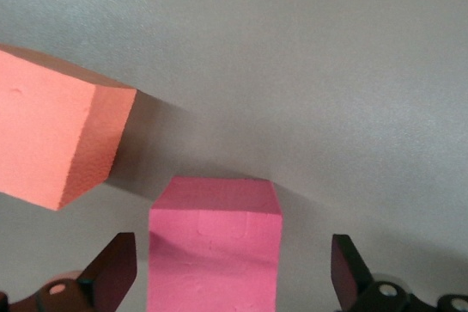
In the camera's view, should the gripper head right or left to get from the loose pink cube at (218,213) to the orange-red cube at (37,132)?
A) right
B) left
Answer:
B
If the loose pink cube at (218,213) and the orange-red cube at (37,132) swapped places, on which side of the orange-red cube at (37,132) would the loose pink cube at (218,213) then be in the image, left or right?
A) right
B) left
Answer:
B
